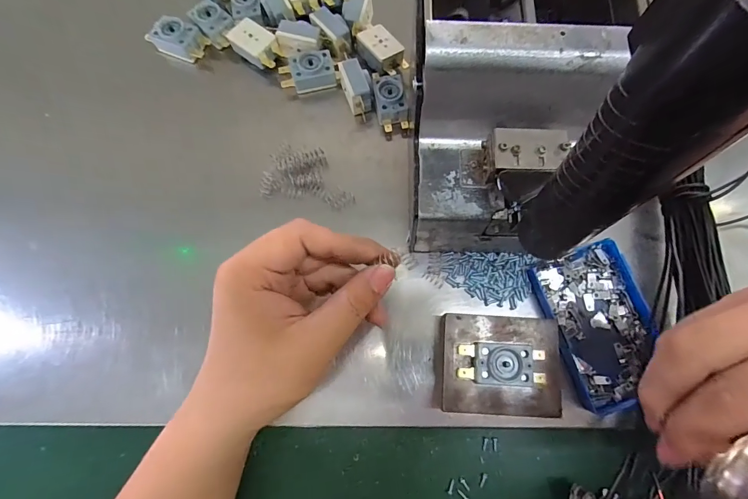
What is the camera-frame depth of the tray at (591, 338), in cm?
28.3
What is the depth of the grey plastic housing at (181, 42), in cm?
34.5
